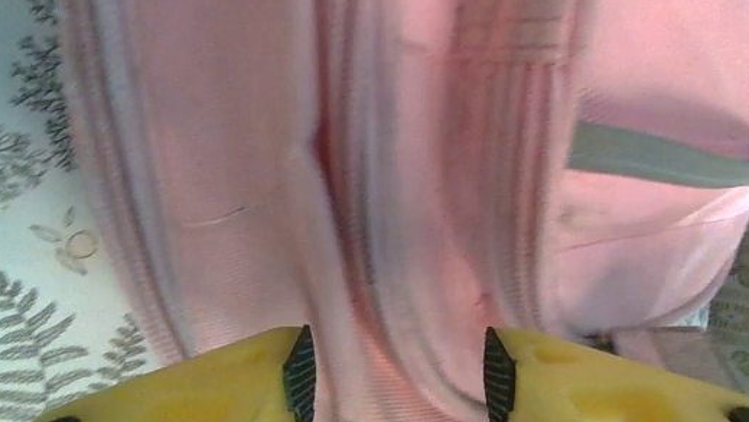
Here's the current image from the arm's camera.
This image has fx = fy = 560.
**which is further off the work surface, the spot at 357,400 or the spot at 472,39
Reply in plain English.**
Of the spot at 357,400 and the spot at 472,39, the spot at 472,39 is higher.

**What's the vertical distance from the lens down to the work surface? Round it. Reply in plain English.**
The camera is 0.17 meters above the work surface.

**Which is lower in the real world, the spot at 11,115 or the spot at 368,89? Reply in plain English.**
Of the spot at 11,115 and the spot at 368,89, the spot at 11,115 is lower.

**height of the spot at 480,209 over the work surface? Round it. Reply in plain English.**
Measured up from the work surface, the spot at 480,209 is at 0.10 meters.

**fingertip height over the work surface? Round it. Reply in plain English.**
To bring its tips level with the work surface, the hand must descend 0.10 meters.

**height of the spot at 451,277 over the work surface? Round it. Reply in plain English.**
The spot at 451,277 is 0.09 meters above the work surface.

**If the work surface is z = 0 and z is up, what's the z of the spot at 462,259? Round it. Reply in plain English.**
The spot at 462,259 is 0.09 meters above the work surface.

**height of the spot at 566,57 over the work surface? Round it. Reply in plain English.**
Relative to the work surface, the height of the spot at 566,57 is 0.11 meters.

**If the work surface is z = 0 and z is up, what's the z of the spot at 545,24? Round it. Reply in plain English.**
Measured up from the work surface, the spot at 545,24 is at 0.11 meters.

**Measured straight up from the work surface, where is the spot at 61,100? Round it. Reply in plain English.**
The spot at 61,100 is 0.00 meters above the work surface.

